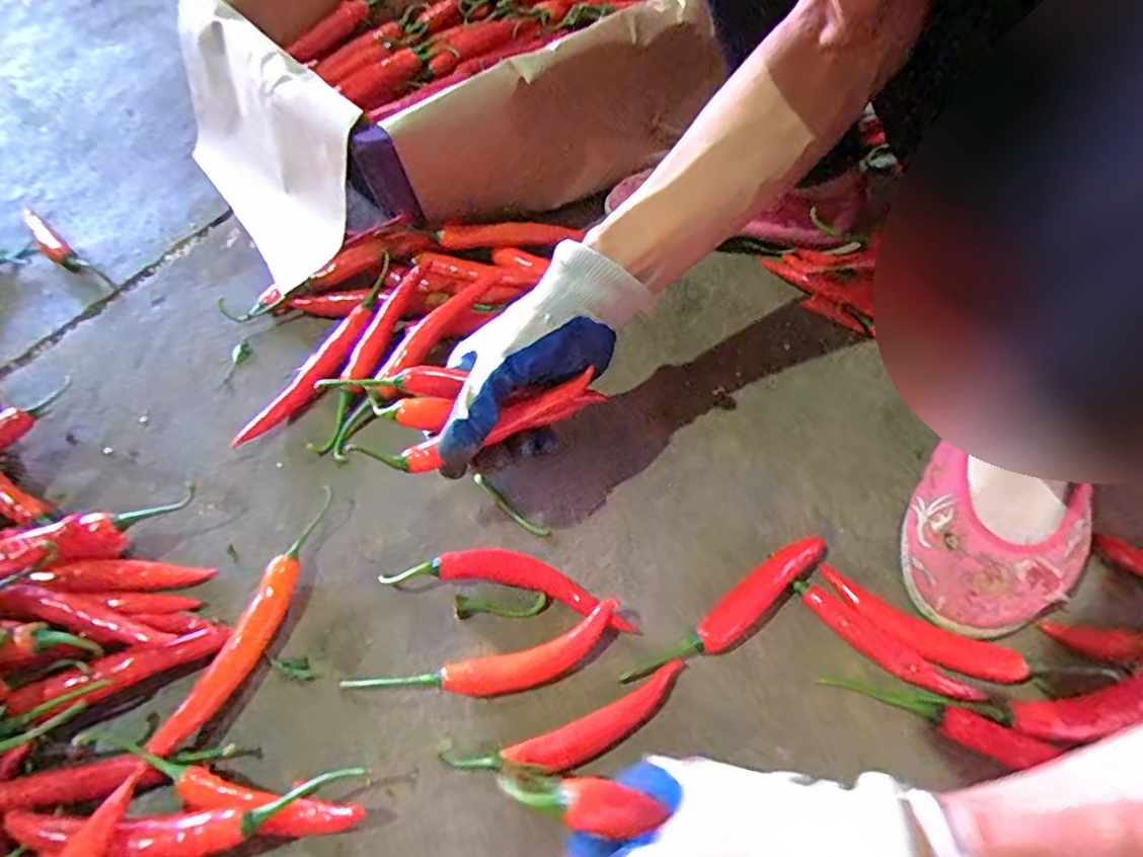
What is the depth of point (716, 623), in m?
0.361
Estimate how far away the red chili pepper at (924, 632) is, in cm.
36.5
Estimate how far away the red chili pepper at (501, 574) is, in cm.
38.6
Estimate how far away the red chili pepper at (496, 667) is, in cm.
35.7
